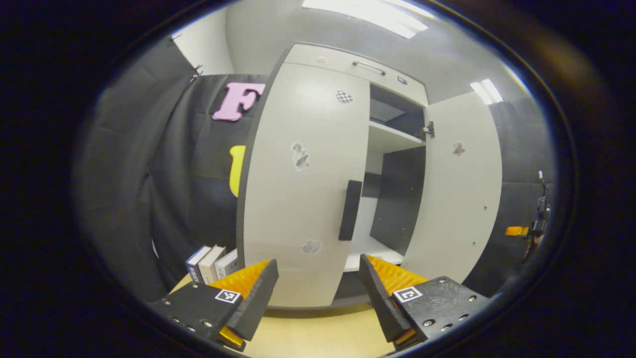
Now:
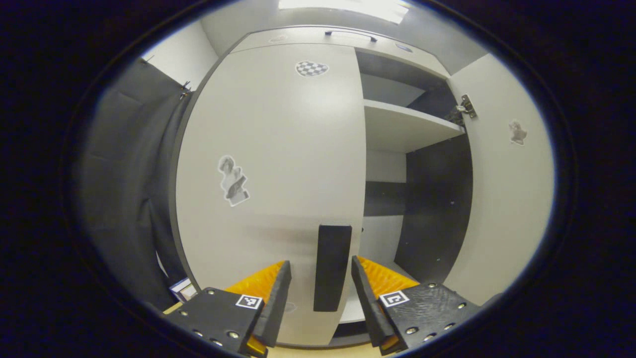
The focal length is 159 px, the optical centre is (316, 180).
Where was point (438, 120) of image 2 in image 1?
[410, 136]
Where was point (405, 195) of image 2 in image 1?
[379, 183]
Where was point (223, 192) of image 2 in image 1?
[292, 162]
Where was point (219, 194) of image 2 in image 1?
[289, 163]
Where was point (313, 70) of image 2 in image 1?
[345, 99]
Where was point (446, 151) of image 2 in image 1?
[411, 156]
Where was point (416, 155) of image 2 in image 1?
[390, 155]
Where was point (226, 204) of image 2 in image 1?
[293, 169]
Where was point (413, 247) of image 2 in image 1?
[383, 221]
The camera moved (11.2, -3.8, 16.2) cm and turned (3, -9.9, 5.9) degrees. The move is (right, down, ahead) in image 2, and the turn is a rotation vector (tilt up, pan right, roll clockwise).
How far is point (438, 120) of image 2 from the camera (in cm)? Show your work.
Match in image 1: (410, 136)
Lens distortion: too large to triangulate
Depth ≈ 20.0 cm
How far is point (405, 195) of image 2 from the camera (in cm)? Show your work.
Match in image 1: (379, 183)
Lens distortion: too large to triangulate
Depth ≈ 47.1 cm
